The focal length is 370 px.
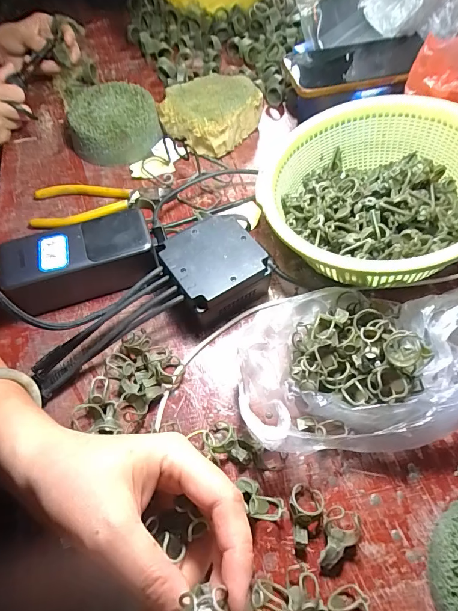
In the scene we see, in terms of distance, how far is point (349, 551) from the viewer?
0.816 feet

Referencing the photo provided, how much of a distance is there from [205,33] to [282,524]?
667mm

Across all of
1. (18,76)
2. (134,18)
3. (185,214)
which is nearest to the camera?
(185,214)

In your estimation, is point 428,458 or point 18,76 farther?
point 18,76

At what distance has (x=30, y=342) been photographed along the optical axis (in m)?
0.334

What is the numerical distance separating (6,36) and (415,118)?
0.509 metres

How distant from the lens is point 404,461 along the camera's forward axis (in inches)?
10.90

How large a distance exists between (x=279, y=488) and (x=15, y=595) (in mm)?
190

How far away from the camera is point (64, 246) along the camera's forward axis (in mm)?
324

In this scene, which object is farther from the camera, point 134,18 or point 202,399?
point 134,18

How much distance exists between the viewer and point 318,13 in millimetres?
412

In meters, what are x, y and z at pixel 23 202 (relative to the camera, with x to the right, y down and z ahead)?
(-0.233, -0.117, 0.420)

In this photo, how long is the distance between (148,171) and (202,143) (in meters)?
0.071

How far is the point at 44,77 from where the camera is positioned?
1.733ft

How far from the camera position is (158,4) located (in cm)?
60.2

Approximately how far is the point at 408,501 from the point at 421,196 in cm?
24.4

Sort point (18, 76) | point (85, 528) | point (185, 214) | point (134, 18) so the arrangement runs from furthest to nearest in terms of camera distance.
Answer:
point (134, 18) → point (18, 76) → point (185, 214) → point (85, 528)

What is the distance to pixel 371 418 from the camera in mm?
255

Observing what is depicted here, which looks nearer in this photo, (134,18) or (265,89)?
(265,89)

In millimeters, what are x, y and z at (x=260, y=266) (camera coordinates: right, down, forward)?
(27, -33, 312)

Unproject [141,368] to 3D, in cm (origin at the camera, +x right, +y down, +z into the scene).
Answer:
(-7.3, 5.2, 30.9)

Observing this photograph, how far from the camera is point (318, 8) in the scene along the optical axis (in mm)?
411
